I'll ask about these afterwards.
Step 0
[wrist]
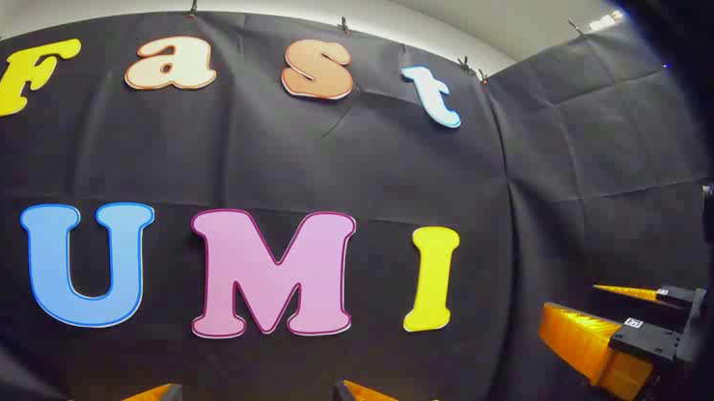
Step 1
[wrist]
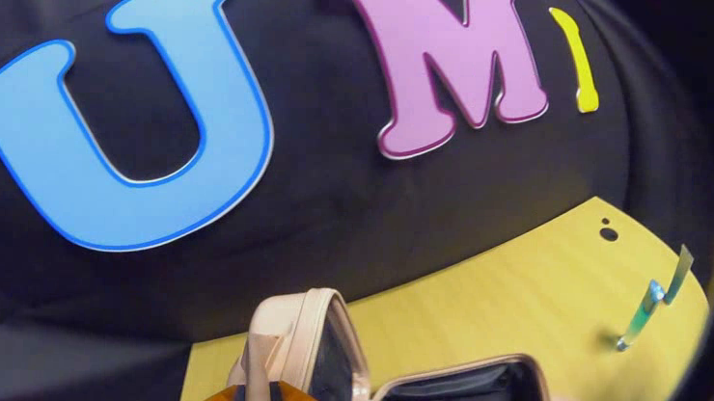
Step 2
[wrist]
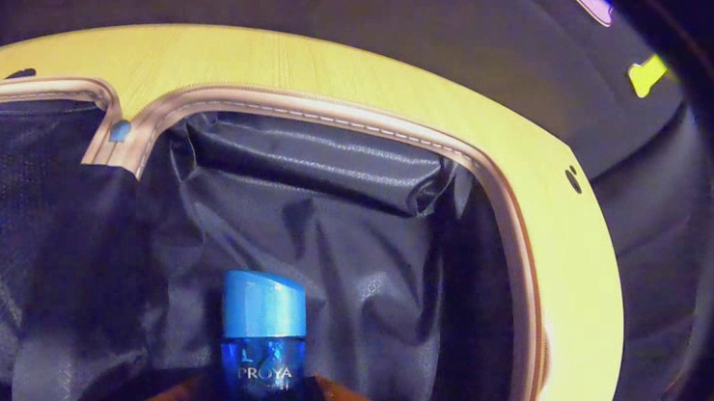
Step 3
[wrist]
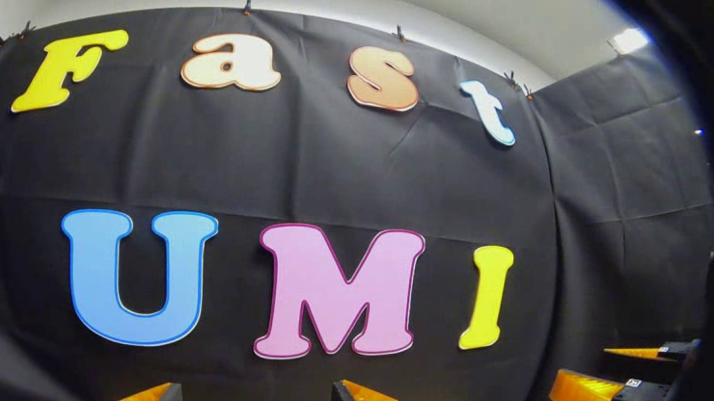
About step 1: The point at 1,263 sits 18.8cm from the camera.
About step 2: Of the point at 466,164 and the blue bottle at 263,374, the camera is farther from the point at 466,164.
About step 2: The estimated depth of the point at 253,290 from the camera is 11.7cm.
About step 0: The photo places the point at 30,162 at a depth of 41.8cm.
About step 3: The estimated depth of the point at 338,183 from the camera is 65.6cm.
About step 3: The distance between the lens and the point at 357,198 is 66.0cm.
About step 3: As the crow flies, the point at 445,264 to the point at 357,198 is 27.1cm.
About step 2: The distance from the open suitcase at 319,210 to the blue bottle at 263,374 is 11.2cm.
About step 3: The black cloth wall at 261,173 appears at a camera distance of 60.6cm.
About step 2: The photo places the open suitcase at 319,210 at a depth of 18.7cm.
